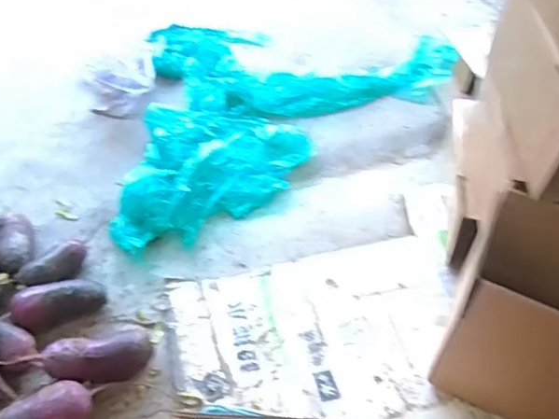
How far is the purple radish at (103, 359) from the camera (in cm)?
77.1
